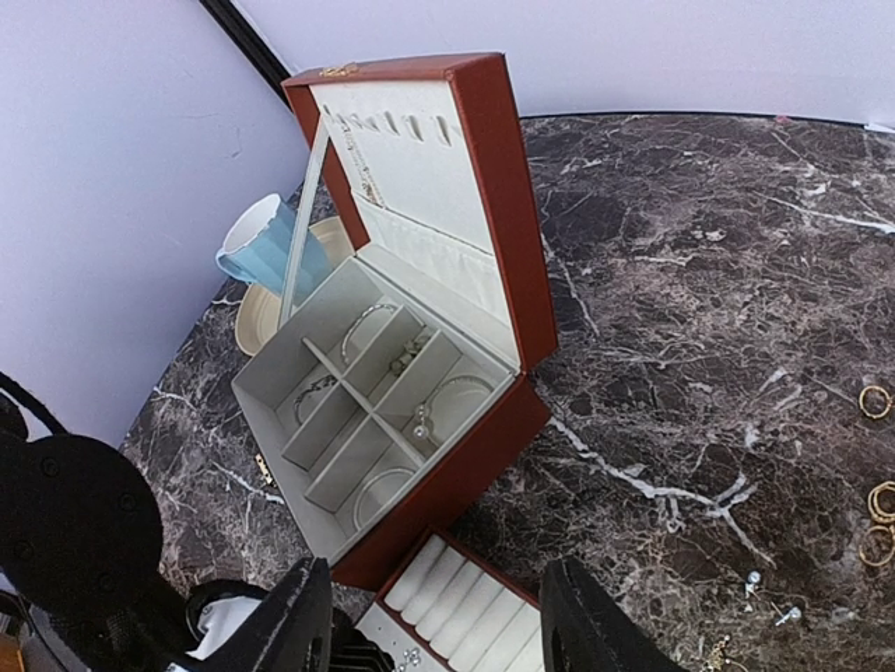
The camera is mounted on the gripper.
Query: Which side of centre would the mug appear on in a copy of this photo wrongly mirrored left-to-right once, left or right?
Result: right
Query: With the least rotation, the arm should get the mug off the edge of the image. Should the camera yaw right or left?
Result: right
